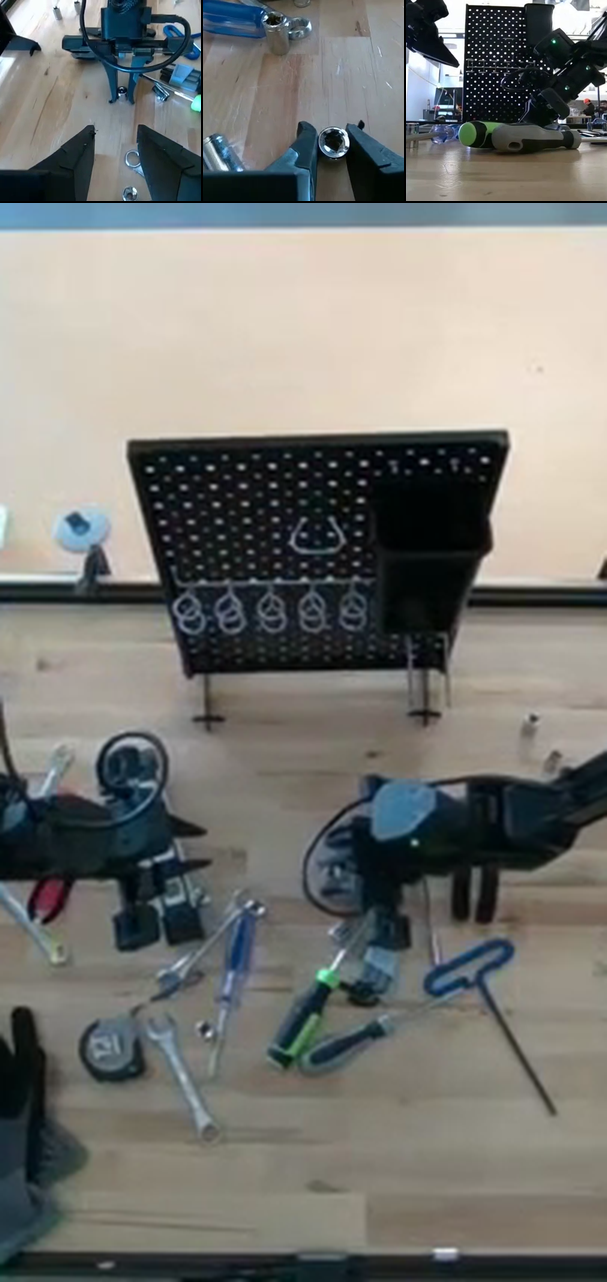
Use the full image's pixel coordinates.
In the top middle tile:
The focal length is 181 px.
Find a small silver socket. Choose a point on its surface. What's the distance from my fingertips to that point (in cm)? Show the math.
Where the fingertips would meet: pixel (332, 131), depth ≈ 10.9 cm
Small silver socket: pixel (333, 142), depth ≈ 9.3 cm
Ahead = object depth - fingertip depth = 9.3 - 10.9 = -1.6 cm
Right of the fingertips ≈ -0.1 cm
Down from the fingertips ≈ 0.3 cm
Total distance = √(ahead² + right² + down²) = √((-1.6)² + (-0.1)² + 0.3²) = 1.6 cm
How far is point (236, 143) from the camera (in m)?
0.108
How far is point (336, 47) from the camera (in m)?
0.143
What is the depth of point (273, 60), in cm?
13.7
